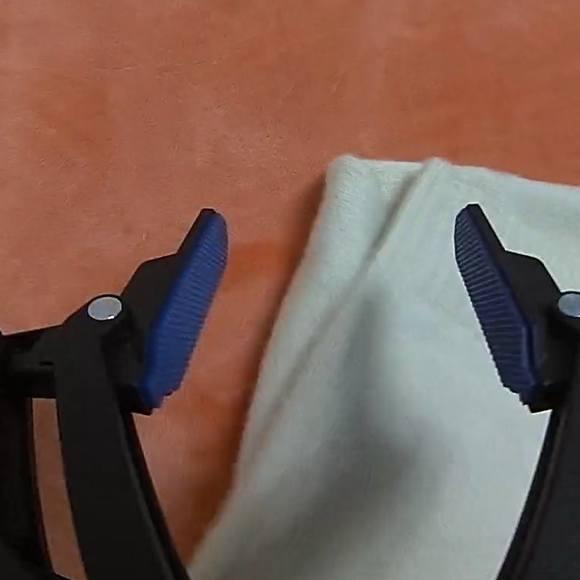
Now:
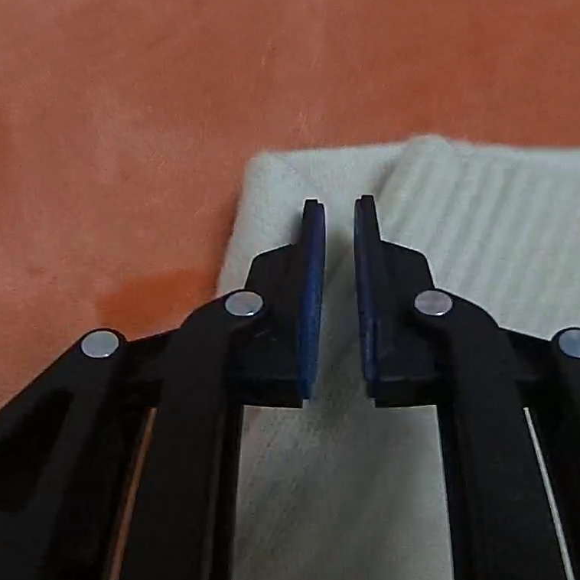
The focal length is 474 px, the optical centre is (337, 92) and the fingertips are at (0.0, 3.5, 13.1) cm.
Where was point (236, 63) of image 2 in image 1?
[313, 84]
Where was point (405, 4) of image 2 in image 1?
[445, 56]
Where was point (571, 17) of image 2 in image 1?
[575, 83]
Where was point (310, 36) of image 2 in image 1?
[371, 72]
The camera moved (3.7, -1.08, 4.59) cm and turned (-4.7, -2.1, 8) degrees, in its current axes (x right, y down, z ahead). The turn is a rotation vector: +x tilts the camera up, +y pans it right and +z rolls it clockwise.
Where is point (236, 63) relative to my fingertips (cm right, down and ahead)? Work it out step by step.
Match in image 1: (313, 84)
Lens distortion: small
Without the rotation = (313, 84) rotated by (4.7, 2.1, -8) degrees = (327, 47)
Shift in x = 327 - 236 = 91 px
Pixels from centre = 327 - 337 = -10 px
Depth = (focal length * move right - pixels from centre * move ahead) / shift = (474 * 3.7 - (-10) * 4.59) / 91 = (1753.8 - (-45.9)) / 91 = 1799.7 / 91 = 19.8 cm
Right of the camera = (x - centre x) * depth / focal length = (236 - 337) * 19.8 / 474 = -4.2 cm
Down from the camera = (y - centre y) * depth / focal length = (63 - 92) * 19.8 / 474 = -1.2 cm
Offset = (right, down, depth) - fingertips = (-4.2, -1.2, 19.8) - (0.0, 3.5, 13.1) = (-4.2, -4.7, 6.7) cm
Between the fingers? no
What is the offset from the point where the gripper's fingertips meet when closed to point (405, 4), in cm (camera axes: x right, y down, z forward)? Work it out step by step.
Match in image 1: (445, 56)
Lens distortion: small
Without the rotation = (445, 56) rotated by (4.7, 2.1, -8) degrees = (456, 0)
Shift in x = 456 - 405 = 51 px
Pixels from centre = 456 - 337 = 119 px
Depth = (focal length * move right - pixels from centre * move ahead) / shift = (474 * 3.7 - 119 * 4.59) / 51 = (1753.8 - 546.21) / 51 = 1207.59 / 51 = 23.7 cm
Right of the camera = (x - centre x) * depth / focal length = (405 - 337) * 23.7 / 474 = 3.4 cm
Down from the camera = (y - centre y) * depth / focal length = (4 - 92) * 23.7 / 474 = -4.4 cm
Offset = (right, down, depth) - fingertips = (3.4, -4.4, 23.7) - (0.0, 3.5, 13.1) = (3.4, -7.9, 10.6) cm
Between the fingers? no
